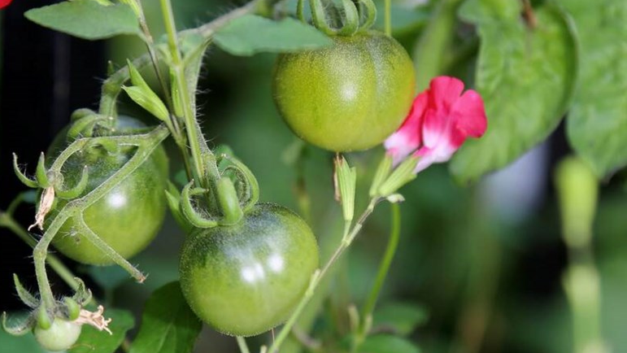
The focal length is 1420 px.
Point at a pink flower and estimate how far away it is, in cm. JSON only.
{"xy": [438, 123], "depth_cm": 30.1}
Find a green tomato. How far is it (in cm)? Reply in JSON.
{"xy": [117, 206], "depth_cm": 27.6}
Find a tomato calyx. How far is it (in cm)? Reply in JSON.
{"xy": [216, 194], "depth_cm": 26.2}
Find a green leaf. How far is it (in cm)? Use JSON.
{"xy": [515, 78], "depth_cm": 34.0}
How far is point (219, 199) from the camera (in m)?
0.26
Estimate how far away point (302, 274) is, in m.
0.27
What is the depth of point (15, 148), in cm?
36.5
